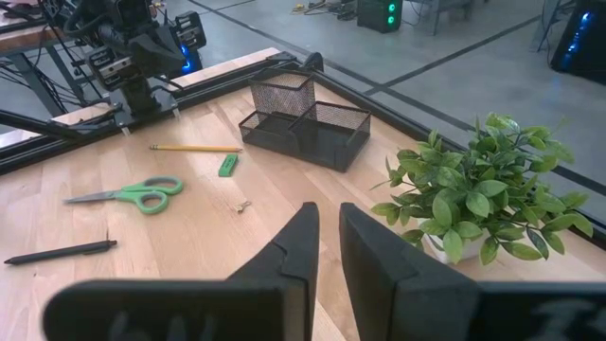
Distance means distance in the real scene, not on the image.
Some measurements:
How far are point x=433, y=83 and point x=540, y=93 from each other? 69.7 cm
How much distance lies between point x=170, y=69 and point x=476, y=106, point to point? 215.2 cm
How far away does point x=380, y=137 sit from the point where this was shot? 53.7 cm
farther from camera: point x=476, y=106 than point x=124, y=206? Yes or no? yes
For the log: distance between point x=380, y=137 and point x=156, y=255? 38.9 cm
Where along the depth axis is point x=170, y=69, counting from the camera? 44.8 cm
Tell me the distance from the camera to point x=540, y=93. 212.1 cm
